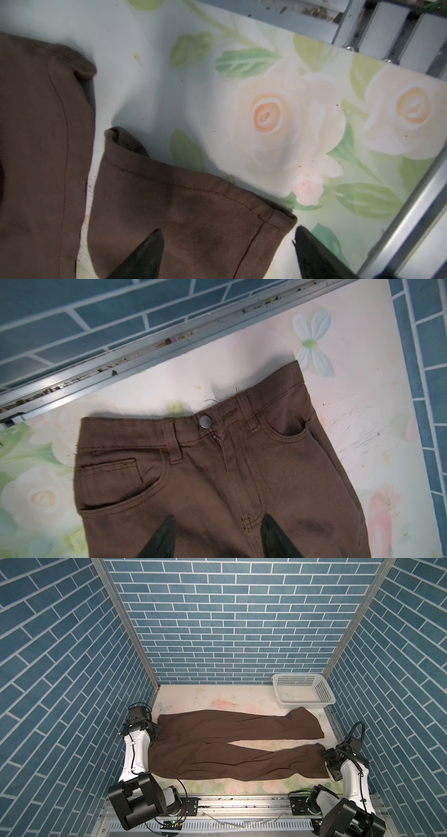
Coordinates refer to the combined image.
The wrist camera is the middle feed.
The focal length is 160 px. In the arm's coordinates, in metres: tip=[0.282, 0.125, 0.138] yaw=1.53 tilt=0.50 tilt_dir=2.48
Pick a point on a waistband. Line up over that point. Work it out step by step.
Waistband: at (145, 431)
Spot straight below the gripper: (189, 463)
Offset right in the image ≈ -0.054 m
Offset up in the image ≈ 0.041 m
Image right, in the arm's axes = (cos(yaw), sin(yaw)) = (cos(1.53), sin(1.53)) = (0.041, 0.999)
Image up, in the arm's axes = (-sin(yaw), cos(yaw)) = (-0.999, 0.041)
Move = offset right * image right + offset up * image up = -0.054 * (0.041, 0.999) + 0.041 * (-0.999, 0.041) = (-0.043, -0.052) m
Goal = tip + move = (0.282, 0.125) + (-0.043, -0.052) = (0.239, 0.073) m
Distance to move = sqrt((-0.043)^2 + (-0.052)^2) = 0.067 m
Lined up to begin with (within 0.02 m)? 0.067 >= 0.02, so no
